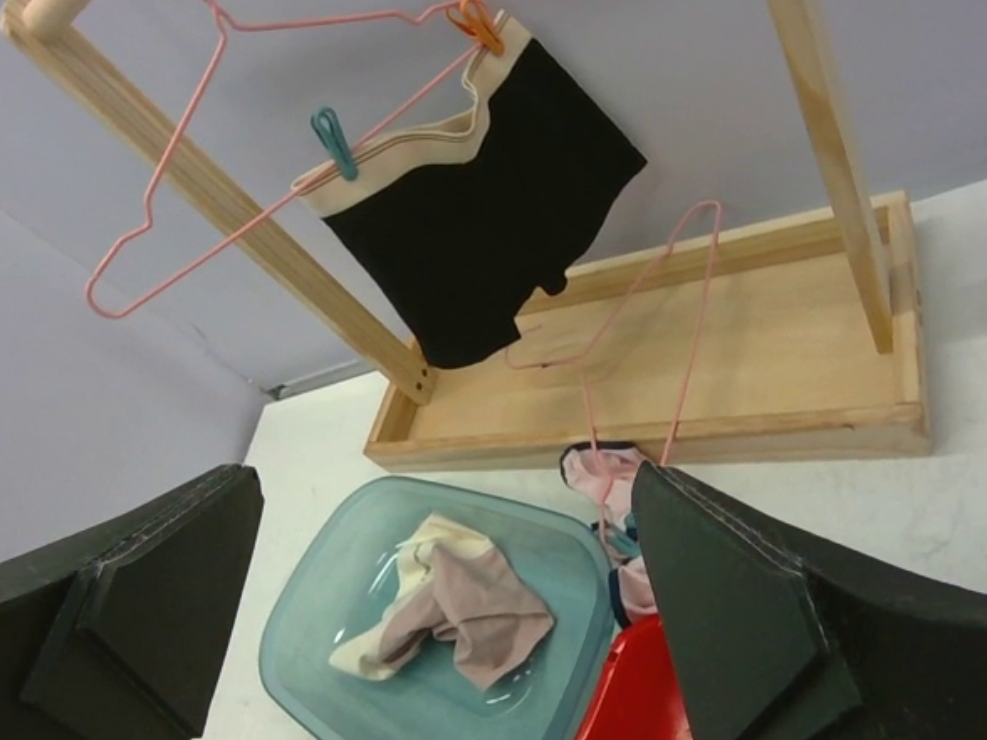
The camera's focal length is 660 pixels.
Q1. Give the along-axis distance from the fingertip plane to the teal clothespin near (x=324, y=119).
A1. 40.8 centimetres.

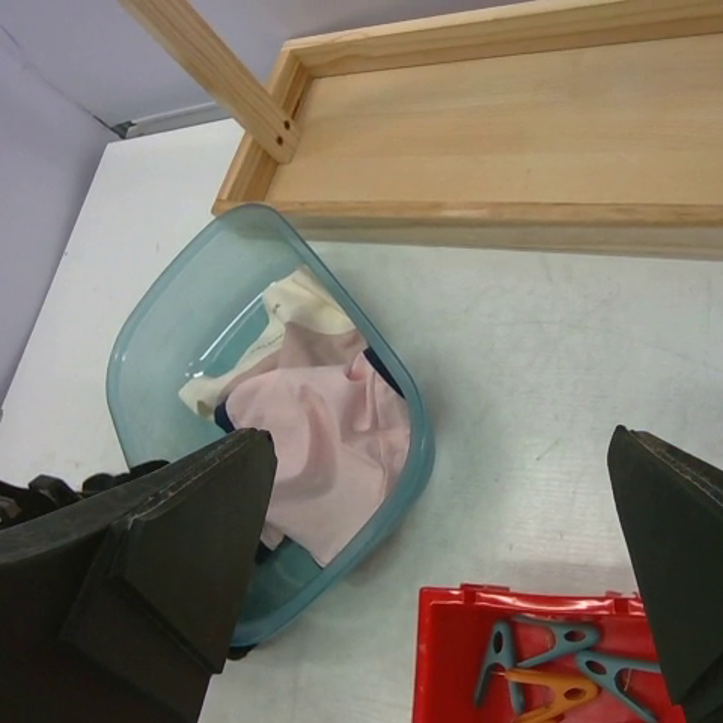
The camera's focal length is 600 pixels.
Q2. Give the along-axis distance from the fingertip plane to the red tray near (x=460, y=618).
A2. 3.5 centimetres.

